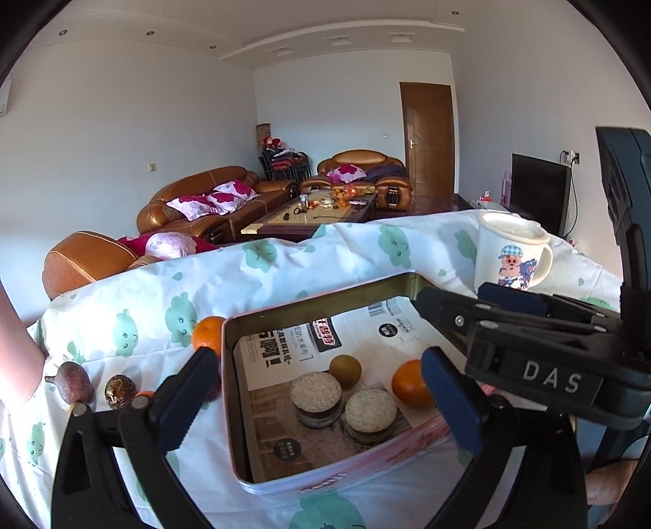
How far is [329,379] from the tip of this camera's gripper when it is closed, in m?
0.047

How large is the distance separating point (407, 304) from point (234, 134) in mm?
4143

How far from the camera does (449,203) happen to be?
11.860 feet

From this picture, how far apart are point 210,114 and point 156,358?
12.459ft

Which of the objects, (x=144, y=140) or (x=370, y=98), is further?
(x=370, y=98)

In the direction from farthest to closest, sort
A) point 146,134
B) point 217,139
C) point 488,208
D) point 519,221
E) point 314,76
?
point 314,76 → point 217,139 → point 146,134 → point 488,208 → point 519,221

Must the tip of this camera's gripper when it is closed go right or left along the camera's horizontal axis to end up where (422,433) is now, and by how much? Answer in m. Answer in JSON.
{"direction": "right", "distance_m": 0.056}

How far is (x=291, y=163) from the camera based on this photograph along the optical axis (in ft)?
11.972

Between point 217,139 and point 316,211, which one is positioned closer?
point 316,211

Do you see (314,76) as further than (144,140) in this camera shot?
Yes

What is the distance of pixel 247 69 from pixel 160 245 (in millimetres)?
4284

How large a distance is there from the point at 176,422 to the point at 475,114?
403.7 centimetres

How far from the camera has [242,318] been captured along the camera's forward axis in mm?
212

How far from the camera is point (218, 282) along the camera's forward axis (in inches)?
10.77

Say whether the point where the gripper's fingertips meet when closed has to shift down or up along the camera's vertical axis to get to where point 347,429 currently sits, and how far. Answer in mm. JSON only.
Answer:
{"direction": "down", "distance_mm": 69}

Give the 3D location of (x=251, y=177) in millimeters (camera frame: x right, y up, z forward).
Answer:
(-1008, 1523, 3458)

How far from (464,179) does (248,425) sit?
171.62 inches

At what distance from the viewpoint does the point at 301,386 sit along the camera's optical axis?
158 millimetres

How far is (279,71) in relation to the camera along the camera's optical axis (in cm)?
333.3

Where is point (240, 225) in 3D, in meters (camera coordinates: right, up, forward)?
(-0.763, 0.516, 2.317)

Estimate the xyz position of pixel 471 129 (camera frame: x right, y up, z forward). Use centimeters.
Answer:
(226.5, 220.3, 266.7)

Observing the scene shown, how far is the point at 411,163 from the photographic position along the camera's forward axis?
147.09 inches

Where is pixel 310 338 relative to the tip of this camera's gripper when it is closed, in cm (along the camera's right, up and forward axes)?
(-0.8, -2.3, 10.5)

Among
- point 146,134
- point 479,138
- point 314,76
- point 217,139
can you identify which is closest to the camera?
point 146,134

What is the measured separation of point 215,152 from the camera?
305.7 centimetres

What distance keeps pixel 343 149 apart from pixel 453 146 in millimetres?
1959

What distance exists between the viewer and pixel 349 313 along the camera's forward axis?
25.4cm
